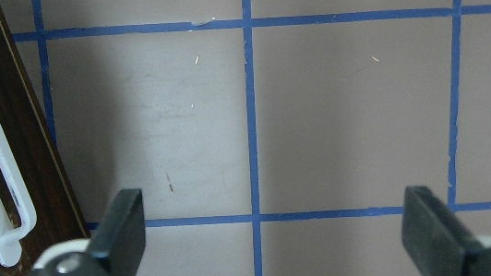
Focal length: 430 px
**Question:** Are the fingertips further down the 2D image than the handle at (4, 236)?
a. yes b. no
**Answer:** b.

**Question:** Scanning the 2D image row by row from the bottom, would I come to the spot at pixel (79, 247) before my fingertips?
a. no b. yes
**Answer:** b.

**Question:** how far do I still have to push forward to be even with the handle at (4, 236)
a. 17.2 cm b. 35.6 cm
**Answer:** a.

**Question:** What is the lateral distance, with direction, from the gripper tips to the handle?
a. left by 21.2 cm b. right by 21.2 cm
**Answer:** a.

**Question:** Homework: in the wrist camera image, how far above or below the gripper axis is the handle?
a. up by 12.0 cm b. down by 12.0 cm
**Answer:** b.

